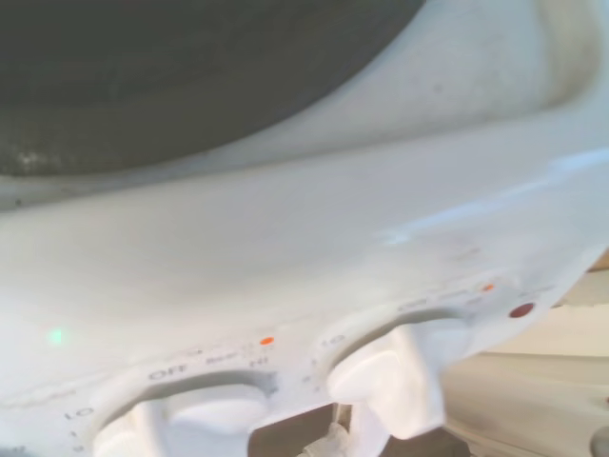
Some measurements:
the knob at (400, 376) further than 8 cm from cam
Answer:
Yes
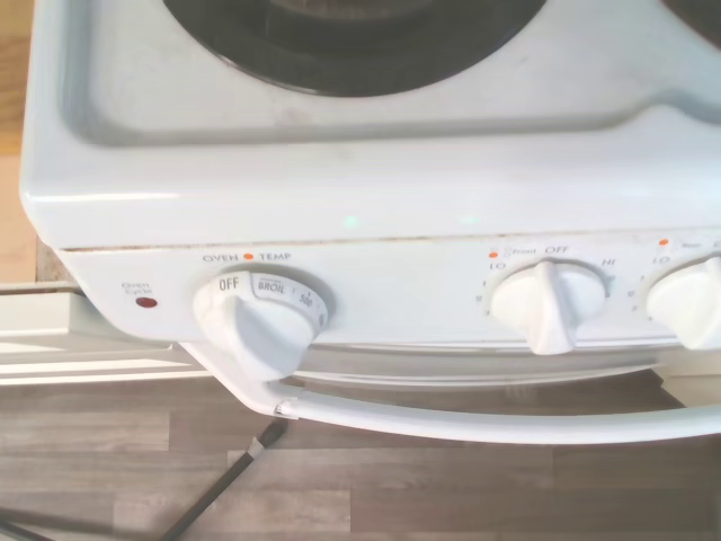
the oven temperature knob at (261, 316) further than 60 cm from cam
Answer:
No
